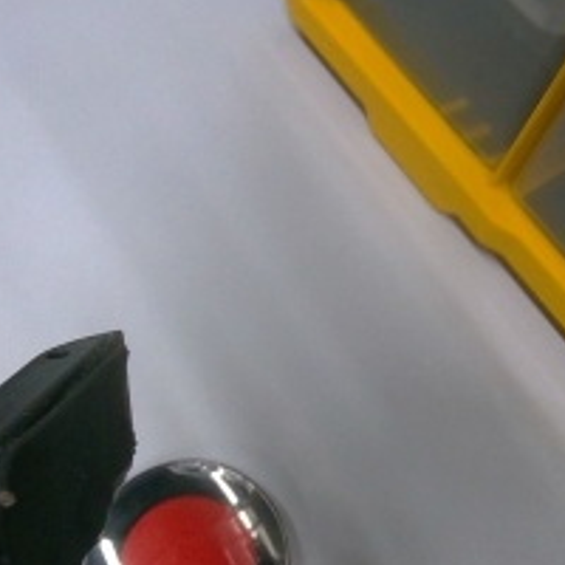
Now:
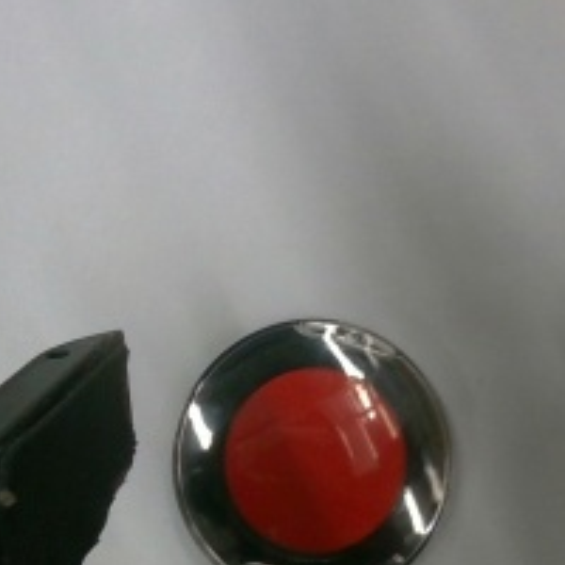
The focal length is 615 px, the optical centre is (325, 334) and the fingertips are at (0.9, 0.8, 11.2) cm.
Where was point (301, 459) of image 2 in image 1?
out of view
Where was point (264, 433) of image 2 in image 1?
[150, 550]
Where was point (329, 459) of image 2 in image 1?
out of view
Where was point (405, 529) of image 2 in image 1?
out of view
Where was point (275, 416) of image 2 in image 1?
[157, 535]
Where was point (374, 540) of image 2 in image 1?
out of view
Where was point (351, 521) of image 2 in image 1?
out of view
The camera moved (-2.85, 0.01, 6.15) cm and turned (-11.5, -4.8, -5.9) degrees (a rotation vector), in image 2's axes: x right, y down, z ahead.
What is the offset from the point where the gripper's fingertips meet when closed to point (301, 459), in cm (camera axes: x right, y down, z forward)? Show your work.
Same point in image 1: out of view, so can't triangulate
Estimated depth ≈ 13.7 cm
Right of the camera = (x - centre x) · depth / focal length = (301 - 325) · 13.7 / 615 = -0.5 cm
Down from the camera = (y - centre y) · depth / focal length = (459 - 334) · 13.7 / 615 = 2.8 cm
Offset = (right, down, depth) - fingertips = (-0.5, 2.8, 13.7) - (0.9, 0.8, 11.2) = (-1.4, 2.0, 2.5) cm
Between the fingers? no
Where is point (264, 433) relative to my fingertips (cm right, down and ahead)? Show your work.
Same point in image 1: (150, 550)
Lens distortion: small
Without the rotation = (150, 550) rotated by (11.5, 4.8, 5.9) degrees = (197, 401)
Disparity in x = 197 - 264 = -67 px
Pixels from centre = 197 - 325 = -128 px
Depth = (focal length · move right - pixels from centre · move ahead) / disparity = (615 · (-2.85) - (-128) · 6.15) / (-67) = (-1752.75 - (-787.2)) / (-67) = -965.55 / (-67) = 14.4 cm
Right of the camera = (x - centre x) · depth / focal length = (264 - 325) · 14.4 / 615 = -1.4 cm
Down from the camera = (y - centre y) · depth / focal length = (433 - 334) · 14.4 / 615 = 2.3 cm
Offset = (right, down, depth) - fingertips = (-1.4, 2.3, 14.4) - (0.9, 0.8, 11.2) = (-2.3, 1.5, 3.2) cm
Between the fingers? no
